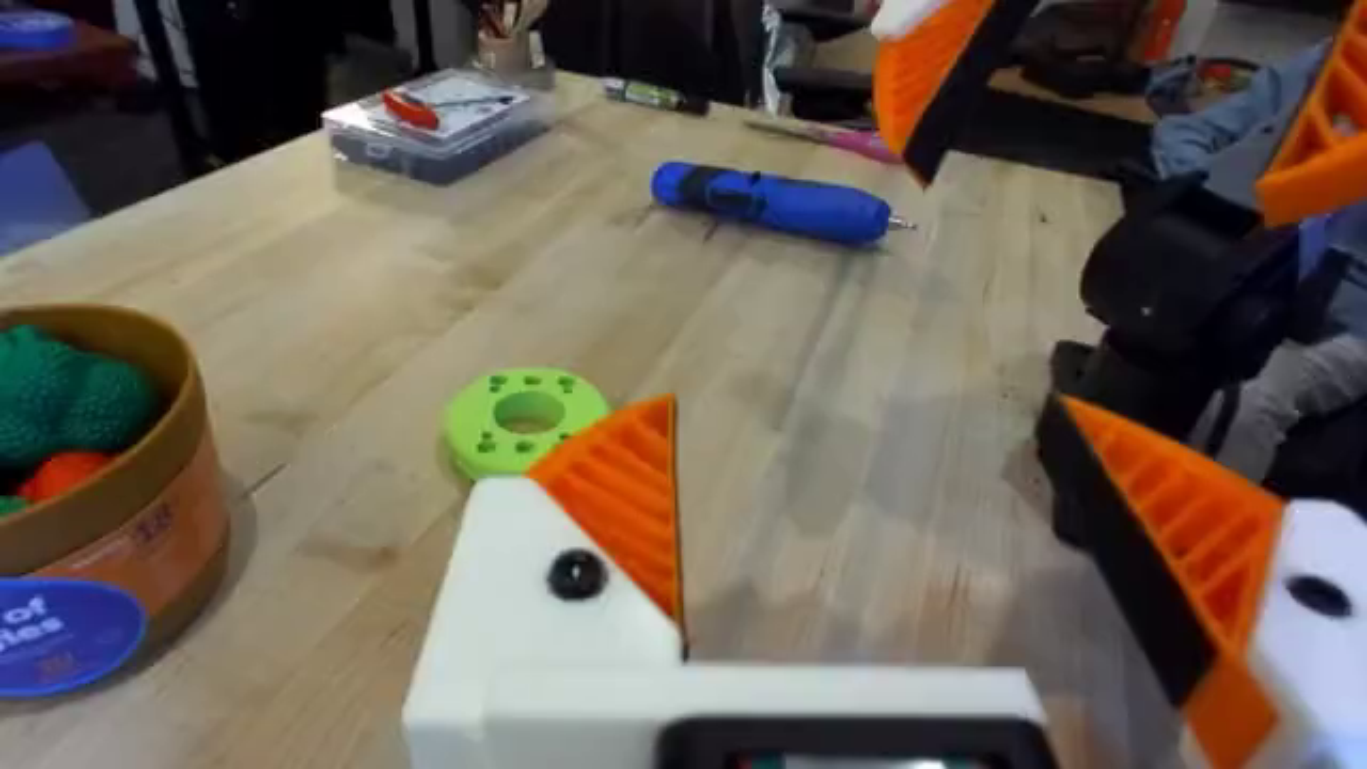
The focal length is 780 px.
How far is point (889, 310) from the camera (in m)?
0.583
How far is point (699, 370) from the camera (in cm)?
49.8
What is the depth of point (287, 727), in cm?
29.0
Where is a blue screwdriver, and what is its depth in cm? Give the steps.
Pixel: (770, 197)
Opposite edges: (653, 177), (896, 226)
Span in pixels = √((896 - 653)² + (226 - 177)²) = 248 px
True span ≈ 21.2 cm
Distance from the camera = focal length · true span / span in pixels = 780 · 21.2 / 248 = 66.7 cm
